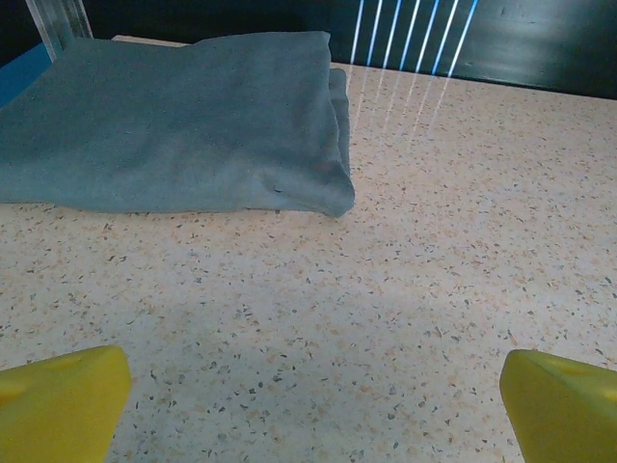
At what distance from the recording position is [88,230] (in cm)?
22.2

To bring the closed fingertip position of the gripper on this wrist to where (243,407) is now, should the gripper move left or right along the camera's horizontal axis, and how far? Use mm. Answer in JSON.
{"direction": "left", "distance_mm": 30}

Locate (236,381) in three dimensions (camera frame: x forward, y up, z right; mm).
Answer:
(170, -68, -33)

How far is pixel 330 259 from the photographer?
223mm

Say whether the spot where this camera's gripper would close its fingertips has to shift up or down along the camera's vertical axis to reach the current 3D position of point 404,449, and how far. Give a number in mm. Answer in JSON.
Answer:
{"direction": "down", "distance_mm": 57}

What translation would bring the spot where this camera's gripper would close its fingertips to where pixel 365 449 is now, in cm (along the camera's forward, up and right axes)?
(6.2, -5.6, 2.3)

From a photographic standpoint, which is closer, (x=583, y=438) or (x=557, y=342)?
(x=583, y=438)

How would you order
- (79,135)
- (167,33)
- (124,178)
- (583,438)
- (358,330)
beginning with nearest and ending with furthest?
(583,438) < (358,330) < (124,178) < (79,135) < (167,33)

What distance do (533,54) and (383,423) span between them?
41.1 centimetres

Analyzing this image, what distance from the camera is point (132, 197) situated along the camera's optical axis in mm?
219

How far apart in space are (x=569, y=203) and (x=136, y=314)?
30.4 cm

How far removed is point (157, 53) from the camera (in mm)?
348

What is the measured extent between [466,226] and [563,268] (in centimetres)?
6.3

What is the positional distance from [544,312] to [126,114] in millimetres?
302

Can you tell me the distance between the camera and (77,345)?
174 mm

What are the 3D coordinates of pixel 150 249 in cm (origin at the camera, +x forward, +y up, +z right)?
(21.6, -1.1, -9.1)

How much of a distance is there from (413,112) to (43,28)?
39.5 cm

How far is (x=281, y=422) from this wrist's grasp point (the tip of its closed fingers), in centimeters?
8.2

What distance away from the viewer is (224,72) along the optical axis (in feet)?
1.035

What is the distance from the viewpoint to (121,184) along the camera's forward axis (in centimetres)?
21.6

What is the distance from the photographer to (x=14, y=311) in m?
0.183

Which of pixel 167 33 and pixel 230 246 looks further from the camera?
pixel 167 33

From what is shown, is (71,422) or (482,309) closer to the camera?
(71,422)

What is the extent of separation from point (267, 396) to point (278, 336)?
0.098ft

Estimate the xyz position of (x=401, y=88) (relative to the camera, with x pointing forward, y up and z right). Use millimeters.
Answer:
(384, 147, 96)

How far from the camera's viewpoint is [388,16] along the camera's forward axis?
38.4cm

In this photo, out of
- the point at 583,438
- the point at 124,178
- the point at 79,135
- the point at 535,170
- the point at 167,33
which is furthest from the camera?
the point at 167,33
